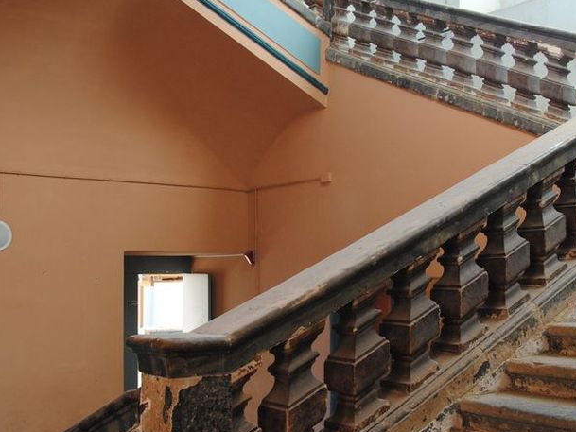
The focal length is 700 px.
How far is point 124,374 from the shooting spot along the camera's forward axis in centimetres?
730

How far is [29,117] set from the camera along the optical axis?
638cm

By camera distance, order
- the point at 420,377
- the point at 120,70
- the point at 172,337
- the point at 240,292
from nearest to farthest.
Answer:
the point at 172,337 → the point at 420,377 → the point at 120,70 → the point at 240,292

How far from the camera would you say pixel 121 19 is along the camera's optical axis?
598 centimetres

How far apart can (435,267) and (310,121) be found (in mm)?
2114

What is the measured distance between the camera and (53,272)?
663 cm

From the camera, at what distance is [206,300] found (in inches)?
323

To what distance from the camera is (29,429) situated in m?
6.43

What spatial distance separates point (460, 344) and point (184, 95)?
4.84 metres

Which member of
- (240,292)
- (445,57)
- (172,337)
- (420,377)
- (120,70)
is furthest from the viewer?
(240,292)

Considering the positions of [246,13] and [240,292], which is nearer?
[246,13]

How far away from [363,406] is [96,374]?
5.00 metres

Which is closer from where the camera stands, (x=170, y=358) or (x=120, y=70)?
(x=170, y=358)

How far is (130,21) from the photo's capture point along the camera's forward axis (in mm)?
6003

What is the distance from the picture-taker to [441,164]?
547 centimetres

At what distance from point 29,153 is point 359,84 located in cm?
301

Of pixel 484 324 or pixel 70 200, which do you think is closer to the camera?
pixel 484 324

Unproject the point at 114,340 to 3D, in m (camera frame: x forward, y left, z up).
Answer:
(6.89, 1.66, -1.21)

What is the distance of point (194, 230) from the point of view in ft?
24.2

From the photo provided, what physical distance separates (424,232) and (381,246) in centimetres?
19

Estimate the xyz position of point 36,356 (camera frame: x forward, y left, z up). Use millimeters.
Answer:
(6488, 2258, -1273)

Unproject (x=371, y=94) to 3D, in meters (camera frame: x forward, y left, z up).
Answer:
(6.11, -0.73, 1.06)

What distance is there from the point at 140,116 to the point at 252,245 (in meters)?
1.86
